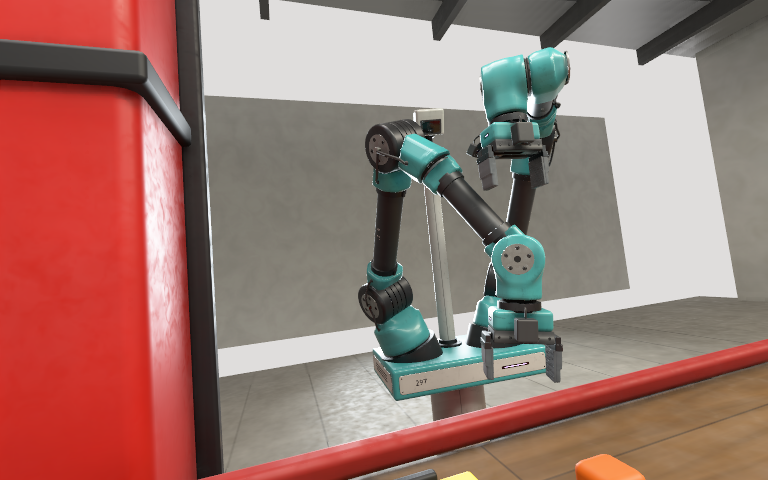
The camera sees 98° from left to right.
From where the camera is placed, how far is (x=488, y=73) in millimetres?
612

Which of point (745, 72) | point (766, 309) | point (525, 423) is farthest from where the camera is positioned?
point (745, 72)

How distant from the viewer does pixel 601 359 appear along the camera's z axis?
3.311 metres

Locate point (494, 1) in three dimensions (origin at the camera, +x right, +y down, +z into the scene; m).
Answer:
(1.418, -3.060, 4.322)

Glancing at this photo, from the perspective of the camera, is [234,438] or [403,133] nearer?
[403,133]

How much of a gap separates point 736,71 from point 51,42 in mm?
8336

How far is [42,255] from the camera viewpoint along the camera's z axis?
449 mm

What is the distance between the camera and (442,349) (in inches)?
41.85

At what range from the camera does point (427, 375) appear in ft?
2.976

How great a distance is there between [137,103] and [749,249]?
802.7 centimetres

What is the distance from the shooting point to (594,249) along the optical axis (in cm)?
815.3

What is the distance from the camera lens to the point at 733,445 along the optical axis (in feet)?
1.165

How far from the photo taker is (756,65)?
5.247 metres

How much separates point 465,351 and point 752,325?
5.171 metres

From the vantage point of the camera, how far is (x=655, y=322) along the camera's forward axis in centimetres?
461.9

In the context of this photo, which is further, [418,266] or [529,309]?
[418,266]

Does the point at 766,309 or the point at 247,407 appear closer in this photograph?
the point at 247,407

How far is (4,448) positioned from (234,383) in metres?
3.657

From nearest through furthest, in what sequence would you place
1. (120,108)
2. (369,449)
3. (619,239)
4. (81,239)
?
(369,449), (81,239), (120,108), (619,239)

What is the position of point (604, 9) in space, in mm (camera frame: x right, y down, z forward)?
(3047, -3186, 4656)

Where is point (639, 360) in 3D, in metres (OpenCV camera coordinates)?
(2.414, 1.138, 3.183)

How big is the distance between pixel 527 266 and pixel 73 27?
764 mm

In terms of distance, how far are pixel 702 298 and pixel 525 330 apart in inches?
311.50
